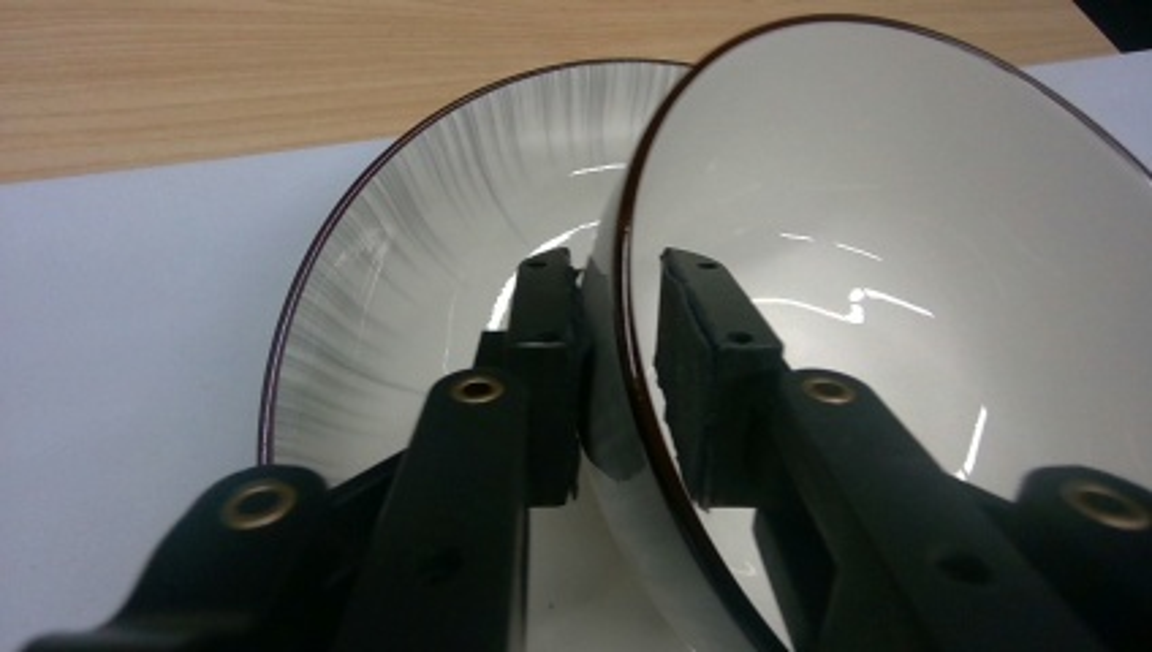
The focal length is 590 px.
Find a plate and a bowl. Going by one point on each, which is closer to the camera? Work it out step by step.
Plate: pixel (411, 273), depth ≈ 12.1 cm
Bowl: pixel (873, 273), depth ≈ 15.8 cm
Depths: 12.1 < 15.8
Closer to the camera: plate
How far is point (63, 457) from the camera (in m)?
0.11
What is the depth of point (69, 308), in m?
0.12
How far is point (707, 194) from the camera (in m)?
0.13
